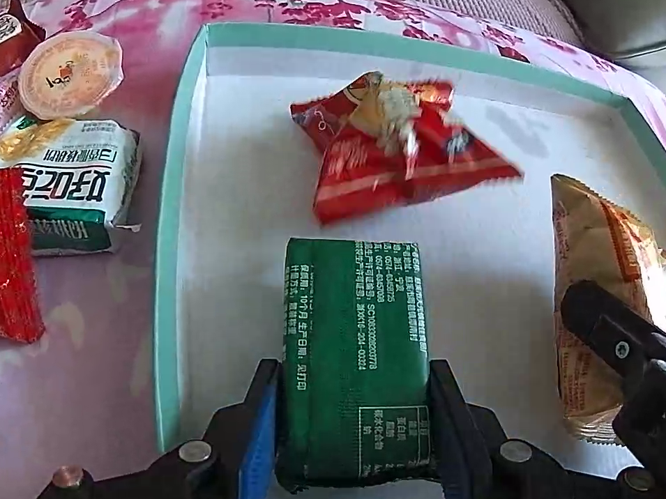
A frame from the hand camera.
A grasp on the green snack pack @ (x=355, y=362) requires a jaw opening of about 38 millimeters.
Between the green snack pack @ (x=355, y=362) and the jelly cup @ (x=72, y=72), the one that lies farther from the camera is the jelly cup.
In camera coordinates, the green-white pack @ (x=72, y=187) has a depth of 121 millimeters.
